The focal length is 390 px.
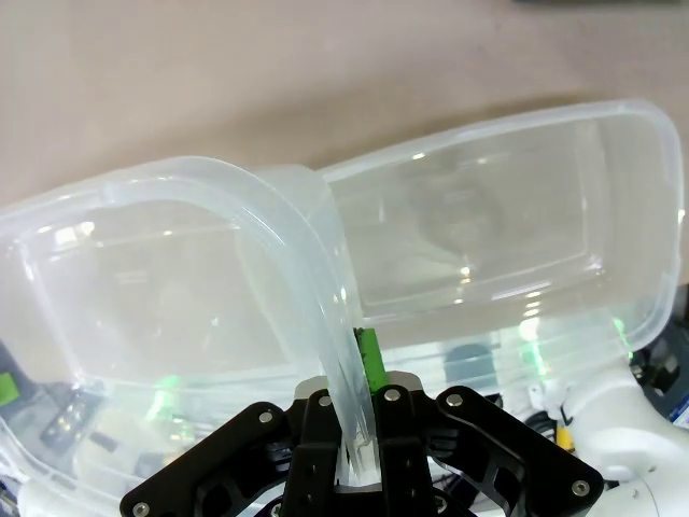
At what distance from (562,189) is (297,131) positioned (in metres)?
0.239

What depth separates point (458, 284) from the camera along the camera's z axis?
367mm

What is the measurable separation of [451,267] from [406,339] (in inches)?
3.83

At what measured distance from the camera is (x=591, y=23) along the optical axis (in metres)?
0.233

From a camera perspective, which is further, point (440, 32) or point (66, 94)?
point (66, 94)

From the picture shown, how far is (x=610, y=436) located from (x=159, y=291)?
542 millimetres

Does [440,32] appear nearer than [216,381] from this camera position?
Yes

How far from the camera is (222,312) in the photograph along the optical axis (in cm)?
40.5

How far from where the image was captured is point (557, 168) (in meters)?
0.300

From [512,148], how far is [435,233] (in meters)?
0.103

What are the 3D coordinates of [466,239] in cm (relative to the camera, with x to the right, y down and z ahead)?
(11.1, -2.4, 34.3)

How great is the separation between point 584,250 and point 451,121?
0.182 metres

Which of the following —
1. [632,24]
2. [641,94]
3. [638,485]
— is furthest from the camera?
[638,485]

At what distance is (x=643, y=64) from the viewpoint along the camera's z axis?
0.238 m

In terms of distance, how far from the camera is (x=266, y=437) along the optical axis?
0.097m

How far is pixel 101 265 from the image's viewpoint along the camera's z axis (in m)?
0.402

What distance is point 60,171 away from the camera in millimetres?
356

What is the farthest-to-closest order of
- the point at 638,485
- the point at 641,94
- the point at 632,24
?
the point at 638,485, the point at 641,94, the point at 632,24

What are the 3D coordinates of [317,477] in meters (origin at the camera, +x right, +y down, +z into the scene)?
(-0.006, 0.048, 0.080)

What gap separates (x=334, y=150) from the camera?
0.320m

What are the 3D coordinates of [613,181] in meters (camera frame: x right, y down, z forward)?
(0.247, -0.078, 0.295)

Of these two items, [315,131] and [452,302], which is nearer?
[315,131]

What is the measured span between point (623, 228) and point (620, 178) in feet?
0.174
